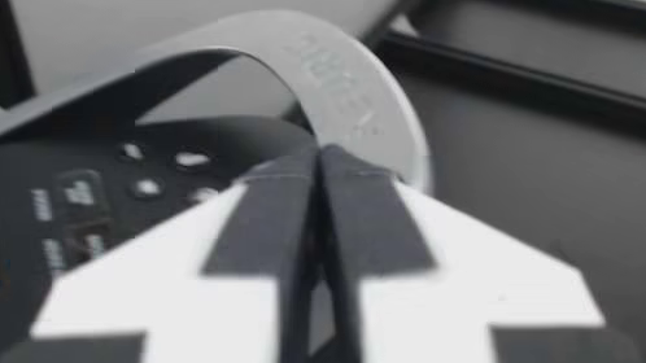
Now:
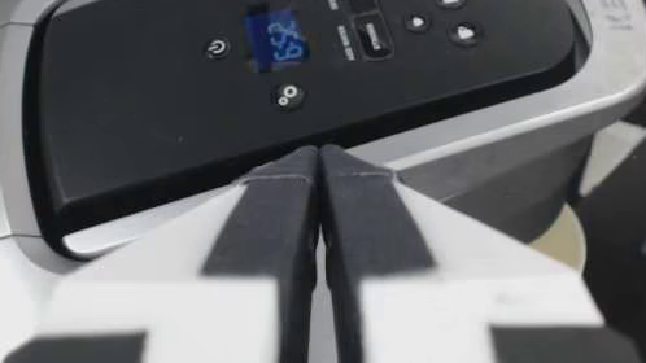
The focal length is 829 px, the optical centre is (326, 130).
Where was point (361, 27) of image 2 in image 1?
[81, 241]
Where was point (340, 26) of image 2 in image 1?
[50, 241]
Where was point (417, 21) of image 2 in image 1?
hidden
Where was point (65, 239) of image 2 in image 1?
out of view
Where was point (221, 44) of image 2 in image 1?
out of view
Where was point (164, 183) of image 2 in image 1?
out of view
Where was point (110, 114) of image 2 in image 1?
out of view
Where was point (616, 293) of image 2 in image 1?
out of view
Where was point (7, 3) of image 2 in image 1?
out of view
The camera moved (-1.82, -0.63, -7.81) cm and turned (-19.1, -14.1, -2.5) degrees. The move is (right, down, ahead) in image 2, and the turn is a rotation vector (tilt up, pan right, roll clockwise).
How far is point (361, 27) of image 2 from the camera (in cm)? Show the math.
In image 1: (81, 241)
Lens distortion: small
Without the rotation = (81, 241) rotated by (19.1, 14.1, 2.5) degrees = (293, -45)
Parallax in y = -45 - 27 = -72 px
Pixels from centre = -45 - 130 = -175 px
Depth = (focal length * move down - pixels from centre * move ahead) / parallax = (829 * (-0.63) - (-175) * (-7.81)) / (-72) = (-522.27 - 1366.75) / (-72) = -1889.02 / (-72) = 26.2 cm
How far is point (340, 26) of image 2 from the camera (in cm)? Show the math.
In image 1: (50, 241)
Lens distortion: small
Without the rotation = (50, 241) rotated by (19.1, 14.1, 2.5) degrees = (265, -46)
Parallax in x = 265 - 340 = -75 px
Pixels from centre = 265 - 326 = -61 px
Depth = (focal length * move right - pixels from centre * move ahead) / parallax = (829 * (-1.82) - (-61) * (-7.81)) / (-75) = (-1508.78 - 476.41) / (-75) = -1985.19 / (-75) = 26.5 cm
